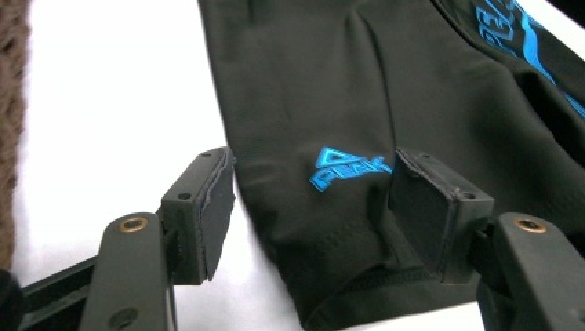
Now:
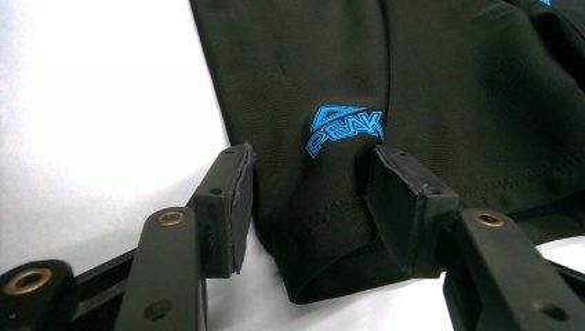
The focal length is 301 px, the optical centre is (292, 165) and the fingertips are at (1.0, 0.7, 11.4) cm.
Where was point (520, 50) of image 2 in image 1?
[507, 101]
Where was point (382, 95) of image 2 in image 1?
[380, 139]
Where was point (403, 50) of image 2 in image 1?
[400, 98]
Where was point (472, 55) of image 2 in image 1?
[464, 104]
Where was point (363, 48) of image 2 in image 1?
[363, 97]
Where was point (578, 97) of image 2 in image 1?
[555, 150]
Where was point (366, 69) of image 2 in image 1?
[365, 115]
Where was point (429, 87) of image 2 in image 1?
[424, 132]
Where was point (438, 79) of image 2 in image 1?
[432, 125]
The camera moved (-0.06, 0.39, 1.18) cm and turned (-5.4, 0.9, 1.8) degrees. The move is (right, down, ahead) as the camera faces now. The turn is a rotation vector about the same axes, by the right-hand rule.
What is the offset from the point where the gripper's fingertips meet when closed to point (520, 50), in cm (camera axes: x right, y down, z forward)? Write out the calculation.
In image 1: (507, 101)
Lens distortion: small
With the camera's turn undone = (507, 101) rotated by (5.4, -0.9, -1.8) degrees = (503, 65)
Disparity in x = 503 - 520 = -17 px
Pixels from centre = 503 - 292 = 211 px
Depth = (focal length · move right - pixels from centre · move ahead) / disparity = (301 · (-0.06) - 211 · 1.18) / (-17) = (-18.06 - 248.98) / (-17) = -267.04 / (-17) = 15.7 cm
Right of the camera ≈ 12.1 cm
Down from the camera ≈ -6.1 cm
From the fingertips = (right, down, depth) - fingertips = (12.1, -6.1, 15.7) - (1.0, 0.7, 11.4) = (11.1, -6.8, 4.3) cm
Would closing now pinch that exact spot? no
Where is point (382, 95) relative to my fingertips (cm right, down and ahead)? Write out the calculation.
In image 1: (380, 139)
Lens distortion: small, but the shift is too small to rely on once the turn is undone
Depth ≈ 14.4 cm
Right of the camera = (x - centre x) · depth / focal length = (382 - 292) · 14.4 / 301 = 4.3 cm
Down from the camera = (y - centre y) · depth / focal length = (95 - 165) · 14.4 / 301 = -3.3 cm
From the fingertips = (right, down, depth) - fingertips = (4.3, -3.3, 14.4) - (1.0, 0.7, 11.4) = (3.3, -4.0, 3.0) cm
Would closing now pinch that exact spot? no
